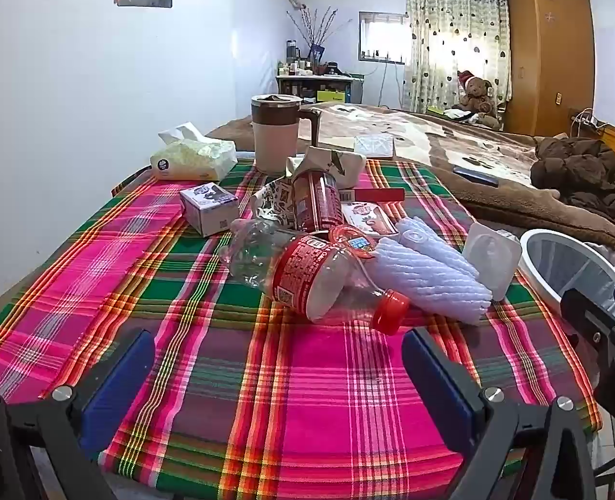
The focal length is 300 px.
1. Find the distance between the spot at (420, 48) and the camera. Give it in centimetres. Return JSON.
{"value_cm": 208.4}
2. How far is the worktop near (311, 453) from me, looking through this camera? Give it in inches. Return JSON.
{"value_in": 5.4}
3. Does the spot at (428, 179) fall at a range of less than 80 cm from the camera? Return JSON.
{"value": true}
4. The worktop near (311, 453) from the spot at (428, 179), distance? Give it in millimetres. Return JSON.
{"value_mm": 490}
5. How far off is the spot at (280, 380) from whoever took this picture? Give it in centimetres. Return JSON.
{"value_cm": 18.2}
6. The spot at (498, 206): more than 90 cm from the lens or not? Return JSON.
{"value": false}
